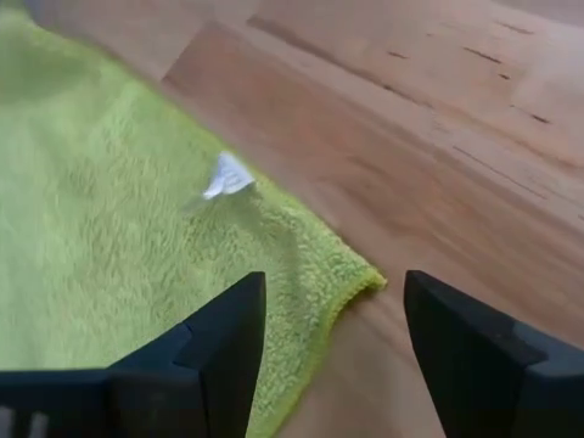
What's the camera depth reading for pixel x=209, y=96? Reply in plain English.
7.1 inches, roughly.
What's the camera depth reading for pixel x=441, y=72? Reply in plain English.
5.5 inches, roughly.
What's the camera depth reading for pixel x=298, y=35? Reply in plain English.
6.7 inches, roughly.
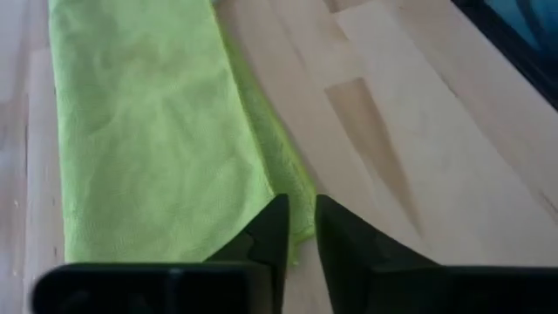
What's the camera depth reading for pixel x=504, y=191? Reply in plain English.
6.7 inches, roughly.
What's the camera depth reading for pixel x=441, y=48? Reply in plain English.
8.6 inches, roughly.
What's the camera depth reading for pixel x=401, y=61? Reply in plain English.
8.5 inches, roughly.
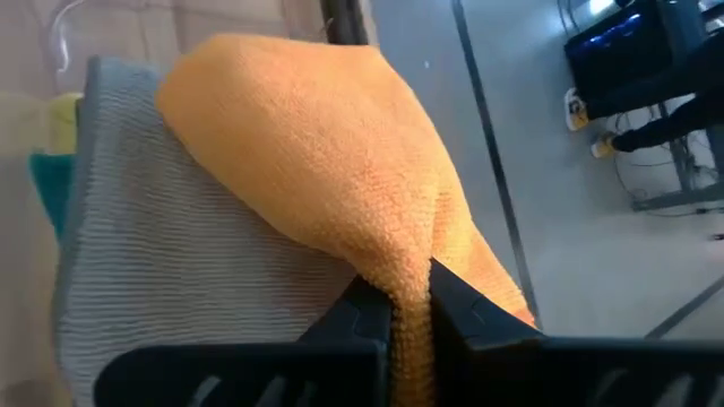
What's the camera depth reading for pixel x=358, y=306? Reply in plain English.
2.8 inches, roughly.
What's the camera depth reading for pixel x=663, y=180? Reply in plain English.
109.5 inches, roughly.
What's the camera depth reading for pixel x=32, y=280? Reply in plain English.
5.8 inches, roughly.
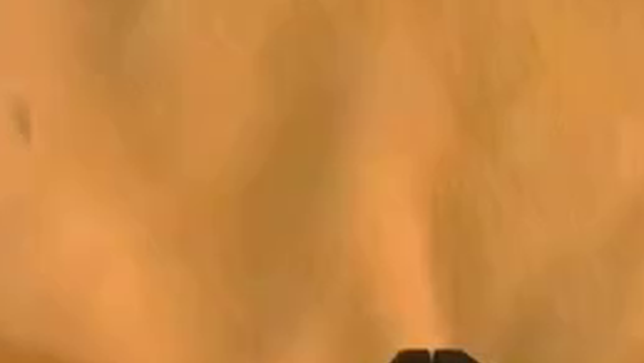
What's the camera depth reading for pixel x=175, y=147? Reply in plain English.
6.4 inches, roughly.
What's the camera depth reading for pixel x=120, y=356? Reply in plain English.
5.9 inches, roughly.
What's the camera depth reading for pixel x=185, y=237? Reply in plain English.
6.3 inches, roughly.
